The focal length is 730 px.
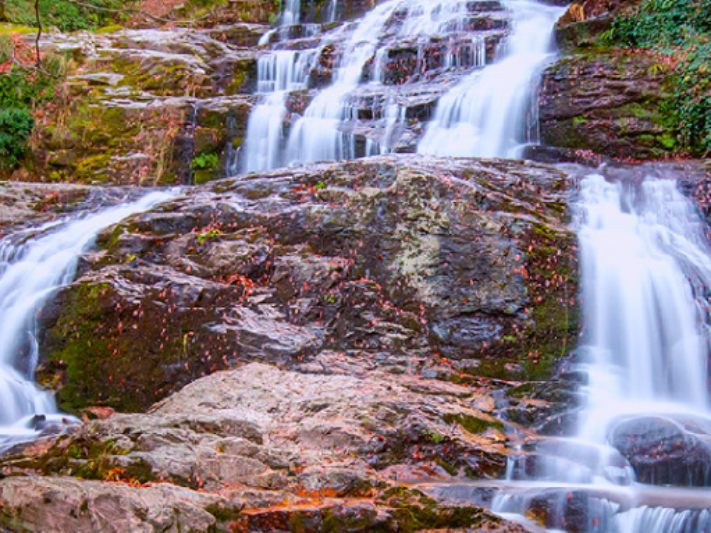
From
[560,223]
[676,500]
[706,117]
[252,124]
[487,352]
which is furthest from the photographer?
[252,124]

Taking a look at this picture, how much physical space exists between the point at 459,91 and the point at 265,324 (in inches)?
265

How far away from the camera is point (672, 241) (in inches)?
317

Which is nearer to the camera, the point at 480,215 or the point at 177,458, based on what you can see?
the point at 177,458

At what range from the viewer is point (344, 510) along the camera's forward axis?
4.92m

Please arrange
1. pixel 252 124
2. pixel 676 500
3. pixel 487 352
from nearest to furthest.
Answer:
pixel 676 500 → pixel 487 352 → pixel 252 124

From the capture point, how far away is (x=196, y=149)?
1280 centimetres

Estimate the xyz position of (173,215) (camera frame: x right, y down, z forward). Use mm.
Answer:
(-2023, -527, 8602)

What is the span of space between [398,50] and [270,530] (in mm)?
10841

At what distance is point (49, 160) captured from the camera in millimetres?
13286

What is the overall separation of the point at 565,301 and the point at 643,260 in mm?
1124

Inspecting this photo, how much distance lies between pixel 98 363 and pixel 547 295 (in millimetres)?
4485

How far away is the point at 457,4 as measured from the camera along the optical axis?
1581cm

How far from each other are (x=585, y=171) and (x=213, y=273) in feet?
15.9

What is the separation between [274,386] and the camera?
651 cm

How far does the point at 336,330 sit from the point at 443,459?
1.99 metres

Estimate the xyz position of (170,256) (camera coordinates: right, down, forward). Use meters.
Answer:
(-1.94, -0.06, 8.05)

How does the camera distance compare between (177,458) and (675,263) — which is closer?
(177,458)

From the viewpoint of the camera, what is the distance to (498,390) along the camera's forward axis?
21.6 ft

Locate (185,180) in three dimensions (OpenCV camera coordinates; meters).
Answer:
(-2.74, -1.34, 12.61)

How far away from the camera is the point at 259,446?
5.69 m

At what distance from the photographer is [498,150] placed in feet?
37.2

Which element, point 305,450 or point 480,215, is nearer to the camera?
point 305,450
